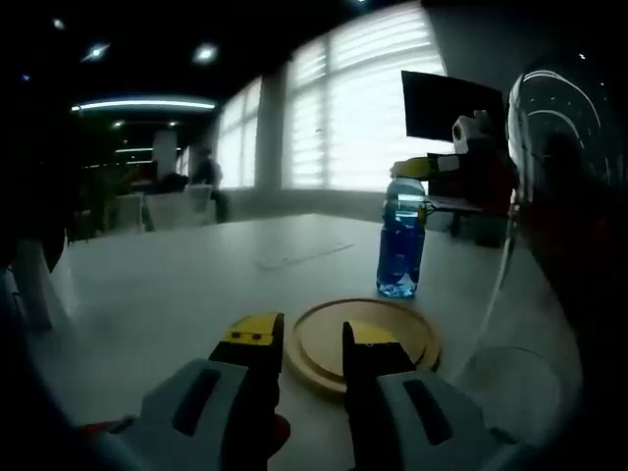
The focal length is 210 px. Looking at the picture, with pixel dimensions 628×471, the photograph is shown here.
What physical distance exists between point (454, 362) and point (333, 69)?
7.364 ft

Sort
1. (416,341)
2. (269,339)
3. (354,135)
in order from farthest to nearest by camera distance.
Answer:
(354,135)
(416,341)
(269,339)

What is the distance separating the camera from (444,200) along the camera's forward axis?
0.857 meters

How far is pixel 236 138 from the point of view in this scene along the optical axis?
117.94 inches

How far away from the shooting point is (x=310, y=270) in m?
0.436

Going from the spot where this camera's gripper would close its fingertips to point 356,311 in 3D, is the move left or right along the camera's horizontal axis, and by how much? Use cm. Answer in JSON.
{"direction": "right", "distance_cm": 5.2}

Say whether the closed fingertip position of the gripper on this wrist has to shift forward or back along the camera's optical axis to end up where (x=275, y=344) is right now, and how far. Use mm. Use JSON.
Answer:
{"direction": "back", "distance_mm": 45}

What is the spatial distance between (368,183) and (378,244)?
104.1cm

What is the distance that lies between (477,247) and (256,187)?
2.657m

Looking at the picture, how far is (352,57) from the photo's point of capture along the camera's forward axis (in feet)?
4.709

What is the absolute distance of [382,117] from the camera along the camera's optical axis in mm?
1395

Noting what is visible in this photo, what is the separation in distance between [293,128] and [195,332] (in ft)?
7.396

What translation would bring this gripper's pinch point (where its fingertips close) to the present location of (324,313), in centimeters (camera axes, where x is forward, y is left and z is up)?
(12.2, -0.9, -5.7)

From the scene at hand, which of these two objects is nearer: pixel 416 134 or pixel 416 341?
pixel 416 341

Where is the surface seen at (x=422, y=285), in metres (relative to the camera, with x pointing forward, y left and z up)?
(0.351, -0.197, -0.108)

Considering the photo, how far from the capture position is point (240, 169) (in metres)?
2.983

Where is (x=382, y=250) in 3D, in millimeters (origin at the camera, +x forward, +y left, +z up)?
(304, -96, -34)

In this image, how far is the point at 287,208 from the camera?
7.647 feet

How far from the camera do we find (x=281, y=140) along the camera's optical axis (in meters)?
2.258

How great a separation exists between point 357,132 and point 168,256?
5.227 ft

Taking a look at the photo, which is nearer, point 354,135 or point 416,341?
point 416,341

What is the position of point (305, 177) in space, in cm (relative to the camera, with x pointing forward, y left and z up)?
(206.4, 13.8, 52.0)

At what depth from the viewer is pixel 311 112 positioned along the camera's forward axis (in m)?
1.881

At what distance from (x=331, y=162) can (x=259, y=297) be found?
1.673 m

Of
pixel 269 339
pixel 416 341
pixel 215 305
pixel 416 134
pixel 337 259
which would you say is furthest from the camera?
pixel 416 134

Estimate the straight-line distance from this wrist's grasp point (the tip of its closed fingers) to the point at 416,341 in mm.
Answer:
143

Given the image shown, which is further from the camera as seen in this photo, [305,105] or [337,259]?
[305,105]
